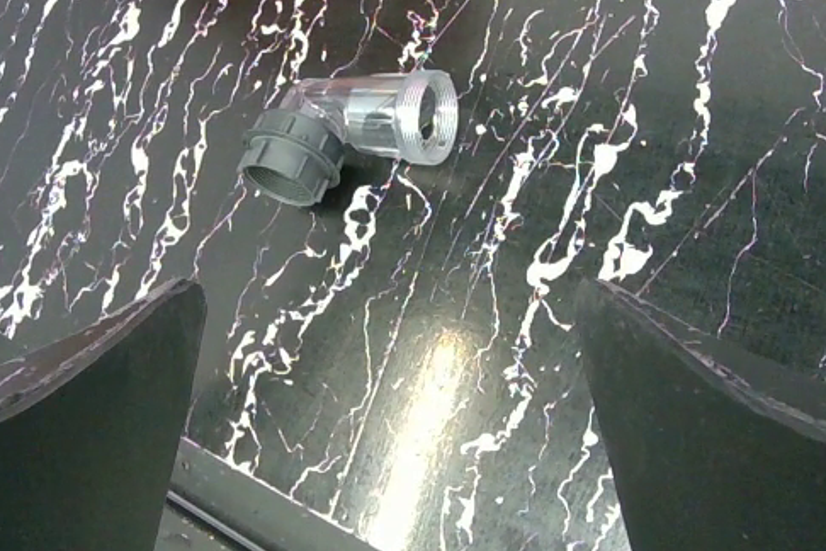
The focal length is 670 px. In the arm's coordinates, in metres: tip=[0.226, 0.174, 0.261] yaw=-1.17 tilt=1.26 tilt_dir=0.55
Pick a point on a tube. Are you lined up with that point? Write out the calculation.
Tube: pixel (388, 114)
Where the gripper would land if lowered vertically: (586, 383)
Offset right in the image ≈ -0.088 m
Offset up in the image ≈ 0.154 m
Image right, in the arm's axes = (cos(yaw), sin(yaw)) = (cos(-1.17), sin(-1.17)) = (0.390, -0.921)
Image up, in the arm's axes = (-sin(yaw), cos(yaw)) = (0.921, 0.390)
Move = offset right · image right + offset up · image up = -0.088 · (0.390, -0.921) + 0.154 · (0.921, 0.390) = (0.108, 0.141) m
Target = tip + move = (0.226, 0.174) + (0.108, 0.141) = (0.334, 0.315) m
Length of the move = √(0.108² + 0.141²) = 0.178 m
Lined up (within 0.02 m)? 0.178 ≥ 0.02, so no
